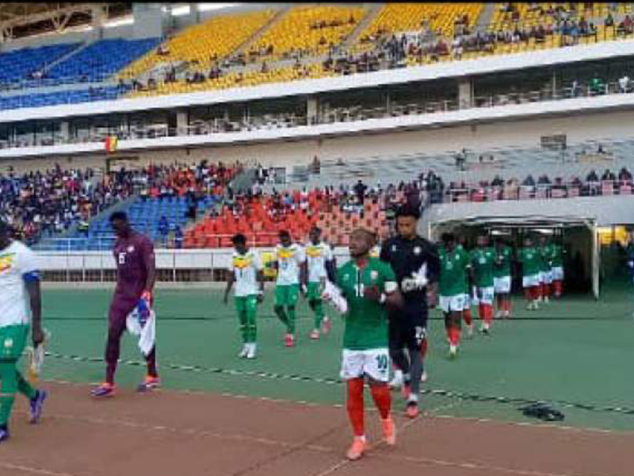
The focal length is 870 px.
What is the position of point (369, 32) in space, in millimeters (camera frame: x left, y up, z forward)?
(-2519, 9830, 41611)

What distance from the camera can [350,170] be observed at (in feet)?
112

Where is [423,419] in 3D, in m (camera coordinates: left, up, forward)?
(-0.97, -1.64, 7.89)

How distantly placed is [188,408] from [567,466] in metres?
3.86

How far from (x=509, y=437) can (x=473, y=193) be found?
2093 centimetres

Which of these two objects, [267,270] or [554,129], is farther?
[554,129]

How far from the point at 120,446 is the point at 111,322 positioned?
104 inches

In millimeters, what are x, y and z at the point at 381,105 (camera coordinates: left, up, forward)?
(-2795, 5710, 37675)

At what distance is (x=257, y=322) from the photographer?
1716 cm

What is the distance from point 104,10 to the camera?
54.1 meters

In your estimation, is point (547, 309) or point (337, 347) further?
point (547, 309)

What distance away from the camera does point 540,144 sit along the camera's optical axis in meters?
33.0

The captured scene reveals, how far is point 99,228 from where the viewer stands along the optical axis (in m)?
35.2

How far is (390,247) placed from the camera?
8286 millimetres

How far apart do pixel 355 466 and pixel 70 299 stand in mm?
20721

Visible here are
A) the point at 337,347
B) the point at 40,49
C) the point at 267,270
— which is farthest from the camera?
the point at 40,49

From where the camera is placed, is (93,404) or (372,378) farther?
(93,404)

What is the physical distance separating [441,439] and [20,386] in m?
3.85

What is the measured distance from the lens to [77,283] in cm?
3152

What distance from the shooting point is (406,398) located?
8.54 metres

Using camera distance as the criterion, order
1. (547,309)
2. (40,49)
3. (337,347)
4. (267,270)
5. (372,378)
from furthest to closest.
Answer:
(40,49) → (267,270) → (547,309) → (337,347) → (372,378)

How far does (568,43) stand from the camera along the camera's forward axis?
3215 cm

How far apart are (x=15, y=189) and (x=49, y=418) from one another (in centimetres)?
3582
